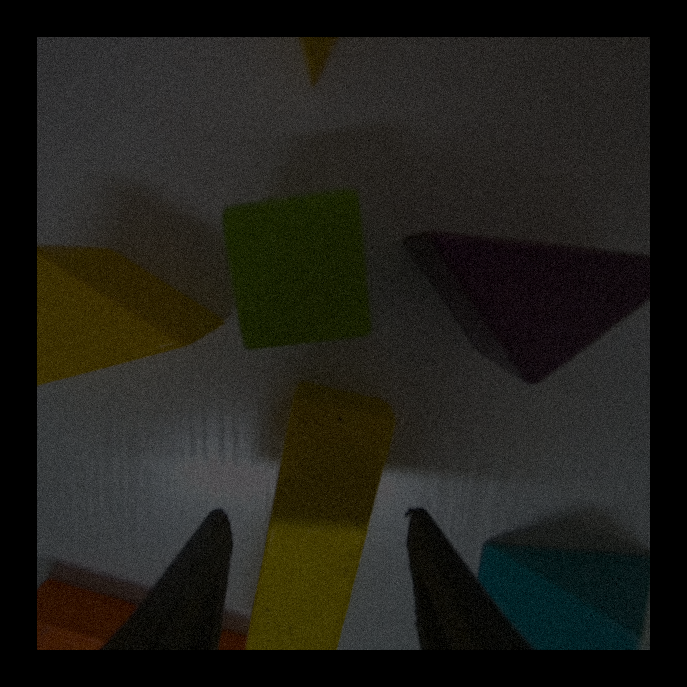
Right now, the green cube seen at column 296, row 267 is 0.067 meters from the gripper tips.
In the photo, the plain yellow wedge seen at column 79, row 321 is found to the left of the gripper.
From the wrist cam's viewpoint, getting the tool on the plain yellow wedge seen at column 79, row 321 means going up.
